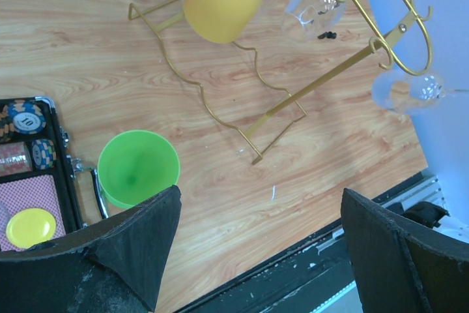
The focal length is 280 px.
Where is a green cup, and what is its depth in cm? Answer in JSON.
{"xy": [138, 163], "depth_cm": 35.1}
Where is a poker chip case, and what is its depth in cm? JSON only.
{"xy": [29, 169], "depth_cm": 35.6}
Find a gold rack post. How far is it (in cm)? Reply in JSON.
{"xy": [385, 40], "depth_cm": 27.8}
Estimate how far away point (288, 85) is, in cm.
63.8
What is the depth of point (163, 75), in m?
0.500
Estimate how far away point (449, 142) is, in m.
0.805
